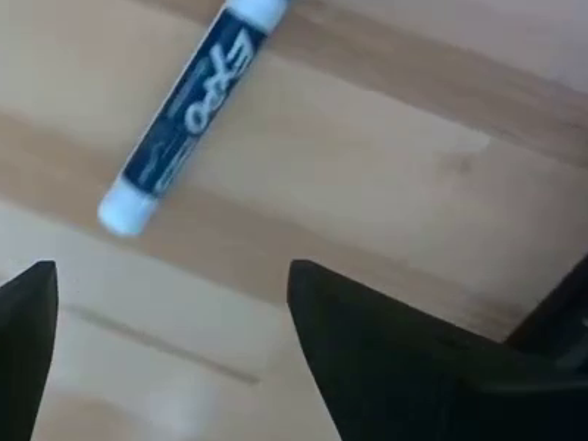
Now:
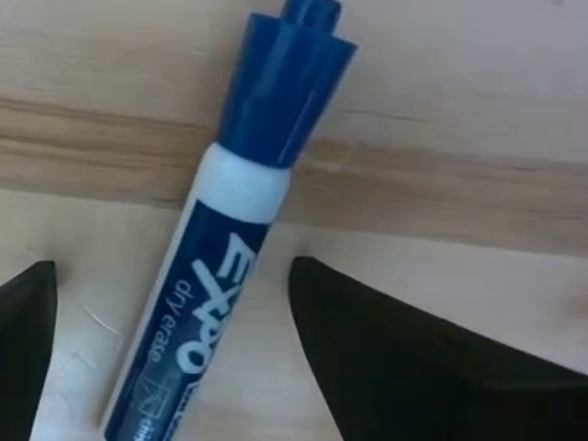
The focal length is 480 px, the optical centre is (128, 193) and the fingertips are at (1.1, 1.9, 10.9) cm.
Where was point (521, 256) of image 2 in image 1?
[421, 109]
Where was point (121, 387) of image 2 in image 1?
[144, 135]
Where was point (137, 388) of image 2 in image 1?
[154, 135]
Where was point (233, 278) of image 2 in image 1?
[235, 62]
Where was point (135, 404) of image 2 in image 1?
[150, 147]
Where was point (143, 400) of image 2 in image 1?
[155, 144]
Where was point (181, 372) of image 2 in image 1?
[185, 127]
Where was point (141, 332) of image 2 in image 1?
[167, 98]
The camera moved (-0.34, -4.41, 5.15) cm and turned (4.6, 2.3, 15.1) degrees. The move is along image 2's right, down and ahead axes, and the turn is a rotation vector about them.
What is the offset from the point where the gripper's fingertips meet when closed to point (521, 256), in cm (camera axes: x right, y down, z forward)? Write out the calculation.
Same point in image 1: (421, 109)
Lens distortion: small
Without the rotation = (421, 109) rotated by (-4.6, -2.3, -15.1) degrees = (365, 81)
Shift in y = 81 - 256 = -175 px
Pixels from centre = 81 - 193 = -112 px
Depth = (focal length · move down - pixels from centre · move ahead) / shift = (480 · (-4.41) - (-112) · 5.15) / (-175) = (-2116.8 - (-576.8)) / (-175) = -1540 / (-175) = 8.8 cm
Right of the camera = (x - centre x) · depth / focal length = (521 - 128) · 8.8 / 480 = 7.2 cm
Down from the camera = (y - centre y) · depth / focal length = (256 - 193) · 8.8 / 480 = 1.2 cm
Offset = (right, down, depth) - fingertips = (7.2, 1.2, 8.8) - (1.1, 1.9, 10.9) = (6.1, -0.7, -2.1) cm
Between the fingers? no
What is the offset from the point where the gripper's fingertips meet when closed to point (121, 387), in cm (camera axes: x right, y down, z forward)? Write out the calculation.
Same point in image 1: (144, 135)
Lens distortion: small
Without the rotation = (144, 135) rotated by (-4.6, -2.3, -15.1) degrees = (114, 174)
Shift in y = 174 - 387 = -213 px
Pixels from centre = 174 - 193 = -19 px
Depth = (focal length · move down - pixels from centre · move ahead) / shift = (480 · (-4.41) - (-19) · 5.15) / (-213) = (-2116.8 - (-97.85)) / (-213) = -2018.95 / (-213) = 9.5 cm
Right of the camera = (x - centre x) · depth / focal length = (121 - 128) · 9.5 / 480 = -0.1 cm
Down from the camera = (y - centre y) · depth / focal length = (387 - 193) · 9.5 / 480 = 3.8 cm
Offset = (right, down, depth) - fingertips = (-0.1, 3.8, 9.5) - (1.1, 1.9, 10.9) = (-1.2, 1.9, -1.4) cm
Between the fingers? maybe
